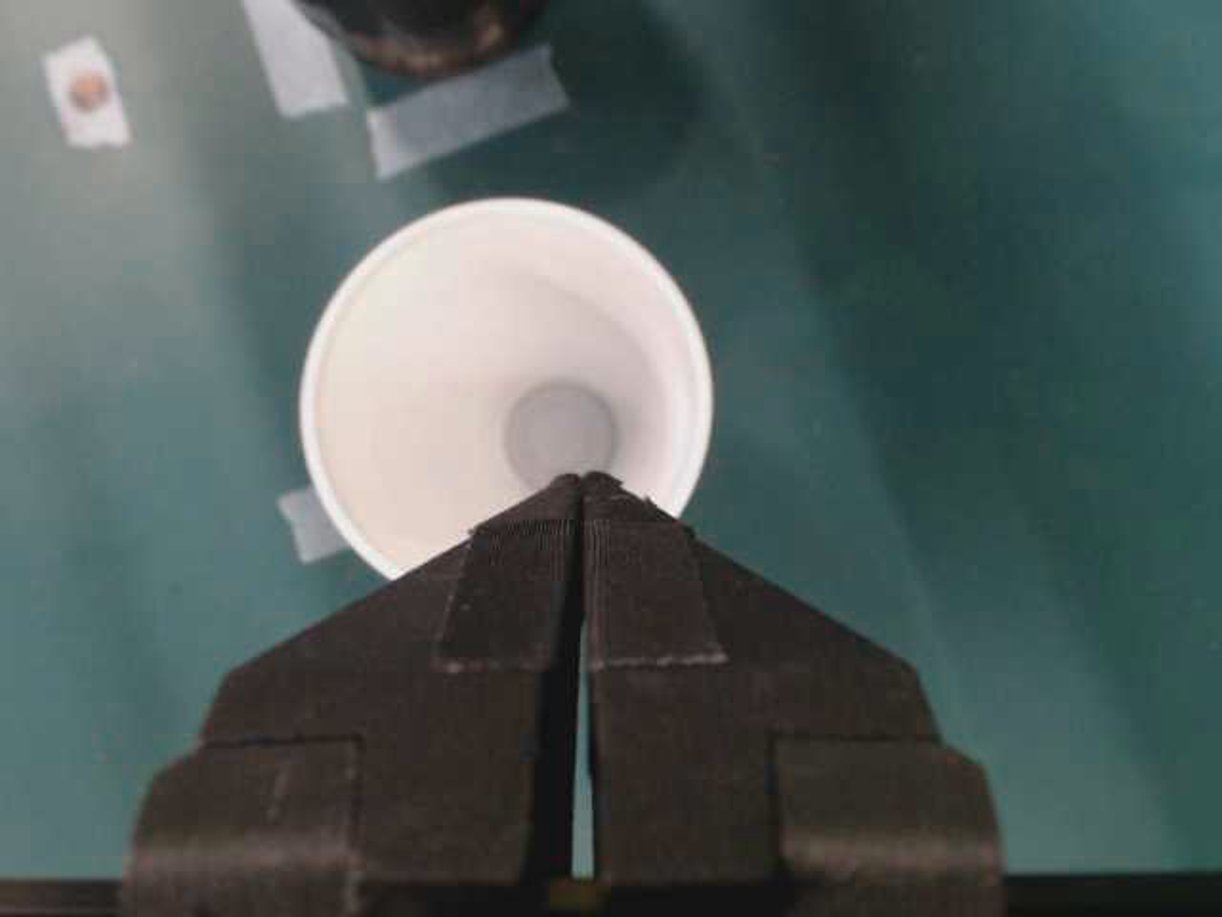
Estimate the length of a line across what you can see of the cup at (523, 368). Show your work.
Real size ≈ 7.7 cm
Opposite edges: (300, 417), (699, 331)
Size in pixels = √((699 − 300)² + (417 − 331)²) = 408 px
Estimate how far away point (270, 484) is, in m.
0.315
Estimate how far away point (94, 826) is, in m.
0.314
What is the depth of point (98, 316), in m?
0.323
